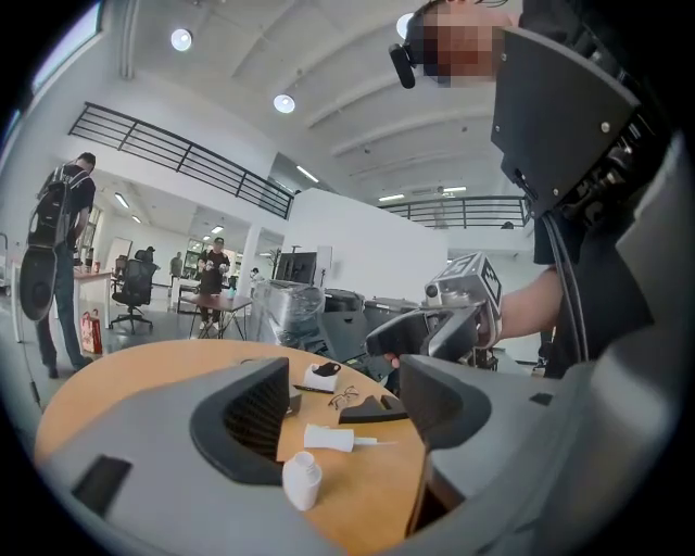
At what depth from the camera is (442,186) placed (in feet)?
24.537

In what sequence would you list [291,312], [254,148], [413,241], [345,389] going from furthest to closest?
[254,148] > [413,241] > [291,312] > [345,389]

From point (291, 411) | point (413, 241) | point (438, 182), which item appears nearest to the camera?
point (291, 411)

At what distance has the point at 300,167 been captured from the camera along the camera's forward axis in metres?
6.725

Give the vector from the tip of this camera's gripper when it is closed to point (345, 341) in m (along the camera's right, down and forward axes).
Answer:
(-0.014, 0.529, 1.216)

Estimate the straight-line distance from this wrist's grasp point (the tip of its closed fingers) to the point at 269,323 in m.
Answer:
1.944

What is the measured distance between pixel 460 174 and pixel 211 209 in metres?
10.661

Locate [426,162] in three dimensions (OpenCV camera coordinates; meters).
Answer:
(3.863, -5.388, 6.579)

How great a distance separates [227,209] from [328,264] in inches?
152.27

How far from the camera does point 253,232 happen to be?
527.3cm

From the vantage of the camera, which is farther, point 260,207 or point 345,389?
point 260,207

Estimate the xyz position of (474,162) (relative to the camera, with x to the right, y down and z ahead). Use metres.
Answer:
(5.863, -5.112, 5.514)

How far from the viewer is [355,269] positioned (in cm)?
386.2

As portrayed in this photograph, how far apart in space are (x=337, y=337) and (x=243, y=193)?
599.4 cm

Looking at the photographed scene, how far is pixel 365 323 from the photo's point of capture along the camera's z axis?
174.8 cm

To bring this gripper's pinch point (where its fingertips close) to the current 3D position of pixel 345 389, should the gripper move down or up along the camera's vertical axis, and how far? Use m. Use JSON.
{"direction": "down", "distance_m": 0.527}

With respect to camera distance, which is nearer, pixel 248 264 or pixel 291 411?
pixel 291 411

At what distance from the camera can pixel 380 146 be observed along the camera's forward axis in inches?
250.22

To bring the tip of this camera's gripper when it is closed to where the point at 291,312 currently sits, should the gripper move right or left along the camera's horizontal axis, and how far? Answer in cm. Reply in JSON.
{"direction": "left", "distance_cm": 62.0}

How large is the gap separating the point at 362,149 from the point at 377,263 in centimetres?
657.9

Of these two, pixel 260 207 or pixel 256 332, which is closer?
pixel 256 332

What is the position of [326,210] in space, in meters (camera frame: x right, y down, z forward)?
(-0.629, -1.964, 4.870)

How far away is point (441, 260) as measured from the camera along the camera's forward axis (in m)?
2.901

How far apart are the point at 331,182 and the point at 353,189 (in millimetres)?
1785

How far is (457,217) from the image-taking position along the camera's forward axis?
4696 millimetres

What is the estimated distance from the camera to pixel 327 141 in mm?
6583

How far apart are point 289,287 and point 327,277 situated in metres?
2.377
